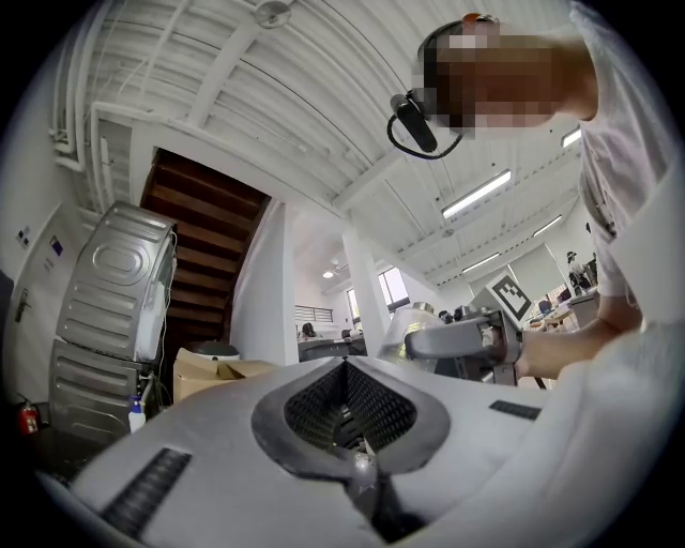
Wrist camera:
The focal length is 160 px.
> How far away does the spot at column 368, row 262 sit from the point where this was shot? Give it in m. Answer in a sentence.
I'd say 1.85m.
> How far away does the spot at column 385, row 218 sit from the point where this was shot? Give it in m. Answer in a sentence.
I'd say 2.42m.
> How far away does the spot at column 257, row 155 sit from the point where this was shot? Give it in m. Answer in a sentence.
I'd say 1.17m.
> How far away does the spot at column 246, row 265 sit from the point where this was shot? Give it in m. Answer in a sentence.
I'd say 2.18m.
